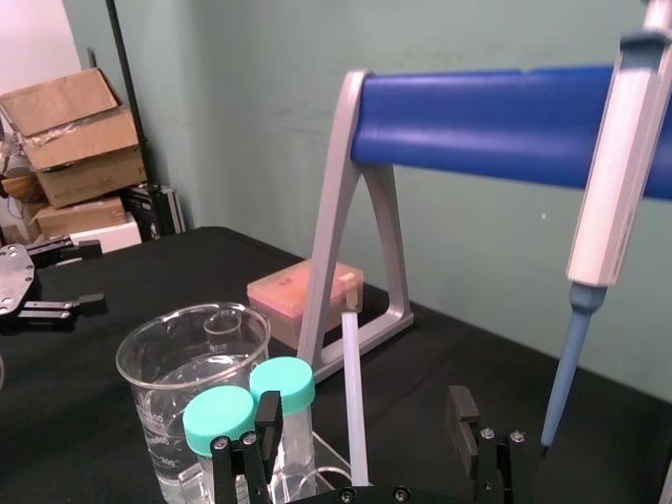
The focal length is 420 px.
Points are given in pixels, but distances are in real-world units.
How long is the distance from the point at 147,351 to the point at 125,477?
0.109 meters

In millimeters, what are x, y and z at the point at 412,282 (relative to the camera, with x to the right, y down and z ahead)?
(153, 52, 883)

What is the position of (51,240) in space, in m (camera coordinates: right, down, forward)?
(-0.276, -0.017, 0.392)

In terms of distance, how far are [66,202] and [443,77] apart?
1.774 metres

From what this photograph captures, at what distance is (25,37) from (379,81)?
2561mm

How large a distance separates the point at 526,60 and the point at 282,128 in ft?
2.071

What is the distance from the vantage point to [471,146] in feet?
0.901

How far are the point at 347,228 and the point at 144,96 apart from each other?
121.1 centimetres

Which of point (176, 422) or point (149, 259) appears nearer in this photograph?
point (176, 422)

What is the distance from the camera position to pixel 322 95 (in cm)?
92.3

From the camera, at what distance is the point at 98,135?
5.220ft

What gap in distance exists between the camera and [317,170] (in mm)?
1019

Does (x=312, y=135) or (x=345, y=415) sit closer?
(x=345, y=415)

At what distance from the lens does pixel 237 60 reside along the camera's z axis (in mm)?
1119

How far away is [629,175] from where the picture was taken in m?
0.194

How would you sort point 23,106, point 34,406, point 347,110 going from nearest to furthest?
1. point 347,110
2. point 34,406
3. point 23,106

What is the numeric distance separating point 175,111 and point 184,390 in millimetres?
1505

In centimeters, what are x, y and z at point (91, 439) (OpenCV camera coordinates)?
(-20.7, 15.1, 34.1)

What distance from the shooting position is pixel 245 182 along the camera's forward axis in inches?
50.97

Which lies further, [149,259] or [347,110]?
[149,259]

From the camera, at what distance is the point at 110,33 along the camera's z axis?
1.792 meters

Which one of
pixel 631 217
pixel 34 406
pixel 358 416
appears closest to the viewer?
pixel 358 416

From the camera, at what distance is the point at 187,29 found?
4.136 feet
